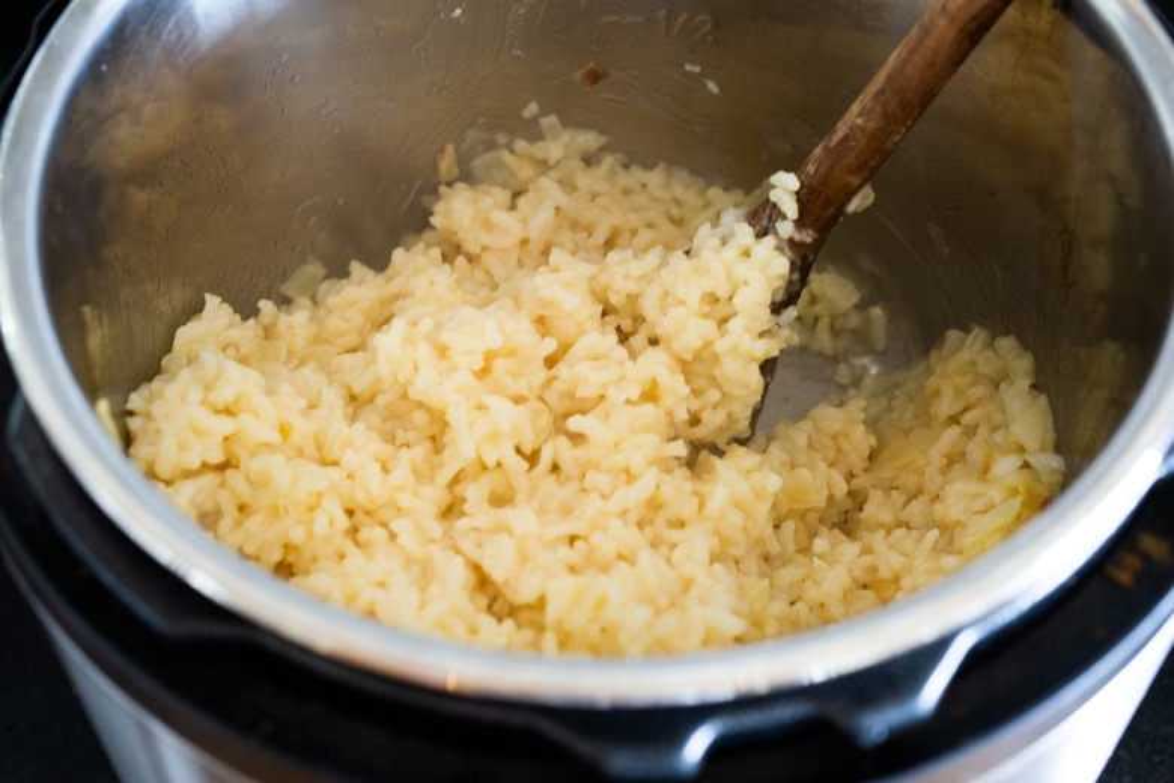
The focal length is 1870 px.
Measure the point at (205, 271) to the food in pot @ (587, 426), straight line.
Answer: Approximately 10.1 cm
What's the z-distance of the food in pot from the camera?
Answer: Approximately 40.4 cm
What's the depth of the point at (587, 511) in this frame?
Answer: Approximately 39.1 cm
Along the viewing direction, how far away is the point at (652, 440)?
Answer: Approximately 40.3 cm
What's the depth of the point at (225, 512) in this frame?
Answer: Approximately 38.4 cm
please estimate depth for the point at (205, 271)
Answer: Approximately 43.6 cm
